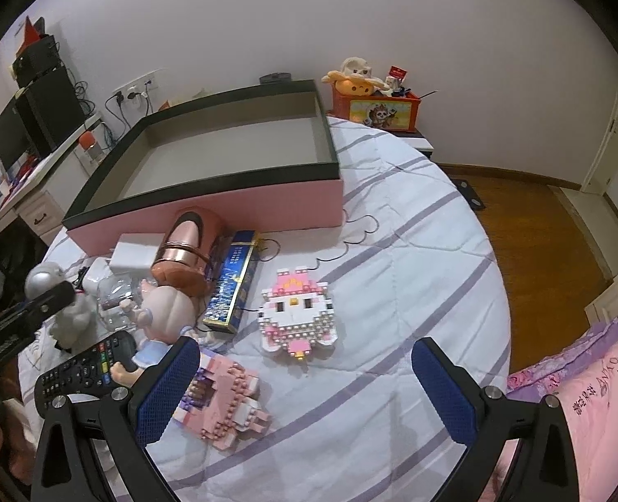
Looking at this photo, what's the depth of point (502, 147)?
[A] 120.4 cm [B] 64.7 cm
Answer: [A]
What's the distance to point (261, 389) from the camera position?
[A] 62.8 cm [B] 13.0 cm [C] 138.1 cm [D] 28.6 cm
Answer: [B]
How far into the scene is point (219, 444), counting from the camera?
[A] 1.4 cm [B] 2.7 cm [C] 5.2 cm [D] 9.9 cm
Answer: [D]
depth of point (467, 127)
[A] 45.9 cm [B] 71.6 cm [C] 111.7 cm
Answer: [C]
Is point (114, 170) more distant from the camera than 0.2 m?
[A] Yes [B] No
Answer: [A]
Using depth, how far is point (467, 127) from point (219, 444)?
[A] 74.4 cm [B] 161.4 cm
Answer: [B]
